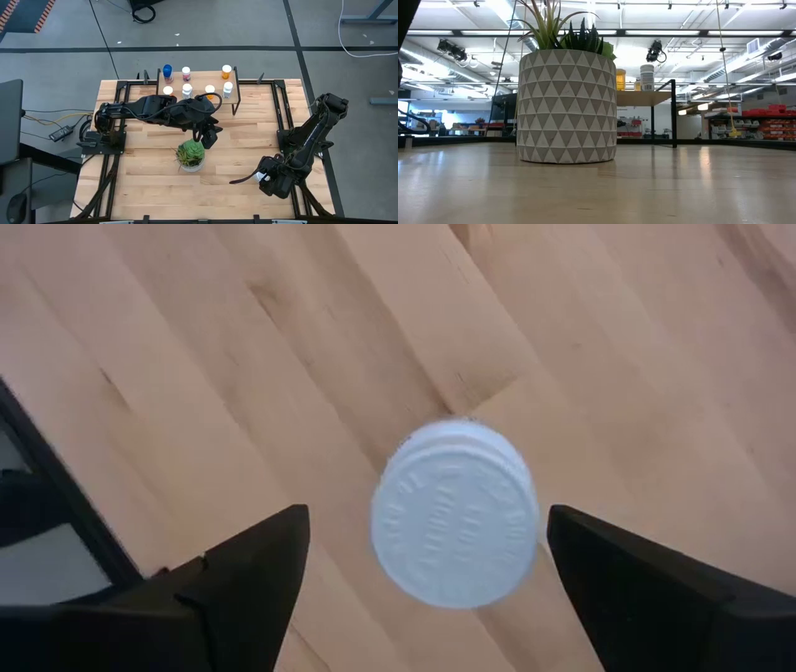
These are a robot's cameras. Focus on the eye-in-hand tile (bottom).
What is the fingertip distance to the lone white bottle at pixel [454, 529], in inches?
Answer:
about 0.5 inches
